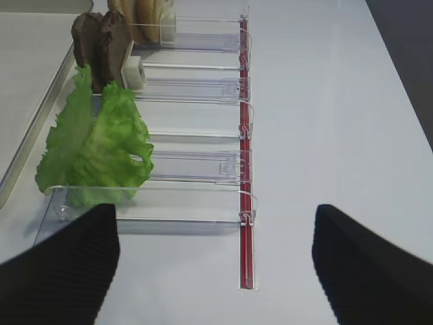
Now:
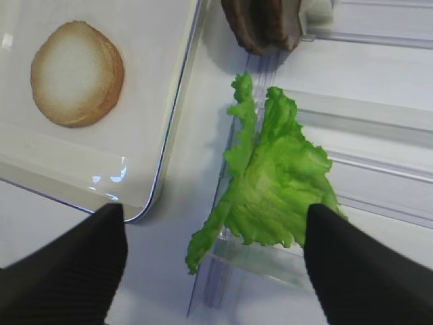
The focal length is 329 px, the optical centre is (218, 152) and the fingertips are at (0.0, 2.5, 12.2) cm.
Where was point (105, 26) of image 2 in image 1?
out of view
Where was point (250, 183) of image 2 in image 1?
[89, 139]
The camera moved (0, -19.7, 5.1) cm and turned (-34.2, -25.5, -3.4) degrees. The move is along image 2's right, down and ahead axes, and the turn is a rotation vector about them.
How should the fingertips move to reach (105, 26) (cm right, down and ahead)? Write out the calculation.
Match in image 1: out of view, so can't triangulate
Estimated depth ≈ 30.9 cm
Right of the camera ≈ -10.5 cm
Down from the camera ≈ -11.7 cm
From the fingertips = (right, down, depth) - fingertips = (-10.5, -11.7, 30.9) - (0.0, 2.5, 12.2) = (-10.5, -14.2, 18.7) cm
Between the fingers? no
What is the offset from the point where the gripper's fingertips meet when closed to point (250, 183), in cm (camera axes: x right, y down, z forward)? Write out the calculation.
Match in image 1: (89, 139)
Lens distortion: small
Without the rotation = (89, 139) rotated by (34.2, 25.5, 3.4) degrees = (243, -89)
Disparity in y = -89 - 183 = -272 px
Pixels from centre = -89 - 152 = -241 px
Depth = (focal length × move down - pixels from centre × move ahead) / disparity = (329 × (-19.7) - (-241) × 5.1) / (-272) = (-6481.3 - (-1229.1)) / (-272) = -5252.2 / (-272) = 19.3 cm
Right of the camera = (x - centre x) × depth / focal length = (250 - 218) × 19.3 / 329 = 1.9 cm
Down from the camera = (y - centre y) × depth / focal length = (183 - 152) × 19.3 / 329 = 1.8 cm
From the fingertips = (right, down, depth) - fingertips = (1.9, 1.8, 19.3) - (0.0, 2.5, 12.2) = (1.9, -0.7, 7.1) cm
Between the fingers? no
